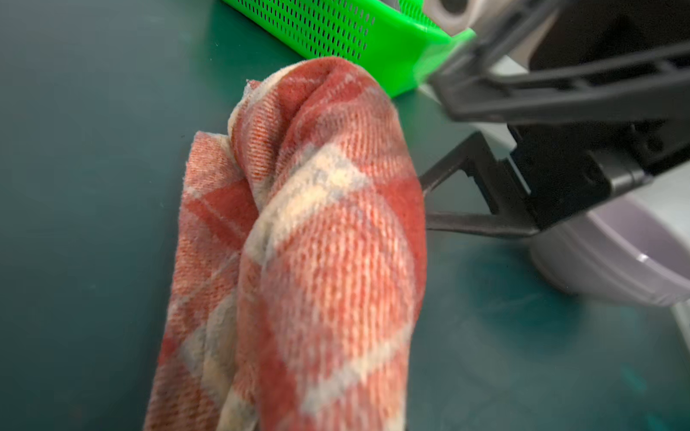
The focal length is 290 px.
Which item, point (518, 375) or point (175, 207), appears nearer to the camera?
point (175, 207)

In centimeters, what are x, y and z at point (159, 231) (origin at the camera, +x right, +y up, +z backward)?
(-9.0, -0.7, -13.5)

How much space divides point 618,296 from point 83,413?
12.26 inches

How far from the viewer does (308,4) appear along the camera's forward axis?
31.4 centimetres

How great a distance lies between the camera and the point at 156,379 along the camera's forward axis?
9.1 cm

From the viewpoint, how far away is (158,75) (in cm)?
21.1

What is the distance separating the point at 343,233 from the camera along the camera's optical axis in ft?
0.225

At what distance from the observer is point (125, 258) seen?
121 millimetres

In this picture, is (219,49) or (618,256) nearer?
(618,256)

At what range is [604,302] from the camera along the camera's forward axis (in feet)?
0.856

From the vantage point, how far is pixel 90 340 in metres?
0.100

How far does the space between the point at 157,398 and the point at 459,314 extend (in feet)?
0.530

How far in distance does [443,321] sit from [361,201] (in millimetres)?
130

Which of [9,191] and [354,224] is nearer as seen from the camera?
[354,224]

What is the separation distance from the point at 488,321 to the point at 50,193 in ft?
0.811

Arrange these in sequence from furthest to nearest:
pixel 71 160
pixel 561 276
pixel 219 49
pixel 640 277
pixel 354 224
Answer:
pixel 219 49
pixel 561 276
pixel 640 277
pixel 71 160
pixel 354 224

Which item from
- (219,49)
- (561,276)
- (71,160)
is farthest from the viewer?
(219,49)

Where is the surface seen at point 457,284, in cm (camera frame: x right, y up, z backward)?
(7.5, -4.4, -20.2)

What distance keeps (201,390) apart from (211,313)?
24mm

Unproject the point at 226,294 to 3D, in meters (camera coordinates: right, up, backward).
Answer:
(-0.048, -0.030, -0.113)

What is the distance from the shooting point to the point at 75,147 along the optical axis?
0.473ft

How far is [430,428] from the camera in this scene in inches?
5.22

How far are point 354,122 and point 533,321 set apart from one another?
19.5 cm
